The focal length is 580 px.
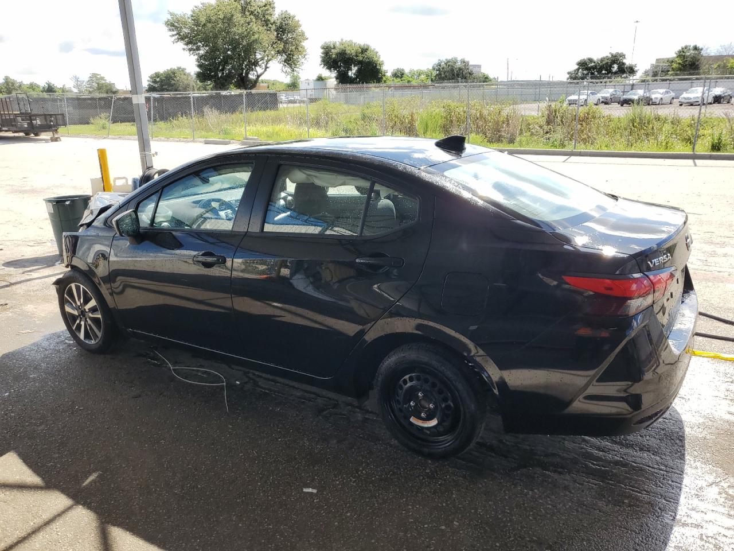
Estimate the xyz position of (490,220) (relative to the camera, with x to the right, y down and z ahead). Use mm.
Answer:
(609, -270, 2865)

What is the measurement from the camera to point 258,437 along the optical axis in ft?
11.5

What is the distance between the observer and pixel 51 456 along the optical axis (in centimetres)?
338

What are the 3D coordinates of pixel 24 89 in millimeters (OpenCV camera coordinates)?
(-46182, -25123, 78500)

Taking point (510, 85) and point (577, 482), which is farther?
point (510, 85)

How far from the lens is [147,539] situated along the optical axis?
2719 mm

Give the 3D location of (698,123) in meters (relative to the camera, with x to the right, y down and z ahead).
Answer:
(9.49, -4.35, 16.66)

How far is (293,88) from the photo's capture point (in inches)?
2717

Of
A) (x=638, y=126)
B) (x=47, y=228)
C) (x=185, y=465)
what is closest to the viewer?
(x=185, y=465)

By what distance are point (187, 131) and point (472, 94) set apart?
48.5ft

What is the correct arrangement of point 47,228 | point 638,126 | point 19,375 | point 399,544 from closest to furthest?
point 399,544
point 19,375
point 47,228
point 638,126

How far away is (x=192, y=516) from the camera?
2855 millimetres

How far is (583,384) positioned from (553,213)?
95 cm

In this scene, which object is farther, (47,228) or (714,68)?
(714,68)

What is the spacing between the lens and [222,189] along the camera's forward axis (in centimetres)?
384

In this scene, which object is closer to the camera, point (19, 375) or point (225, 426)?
point (225, 426)

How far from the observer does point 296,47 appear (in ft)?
197

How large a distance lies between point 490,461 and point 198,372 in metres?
2.31

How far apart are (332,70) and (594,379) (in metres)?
77.8

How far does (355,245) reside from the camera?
316 centimetres

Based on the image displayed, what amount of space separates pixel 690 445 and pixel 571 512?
1.01 metres

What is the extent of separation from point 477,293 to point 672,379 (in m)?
1.03

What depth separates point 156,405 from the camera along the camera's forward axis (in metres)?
3.94
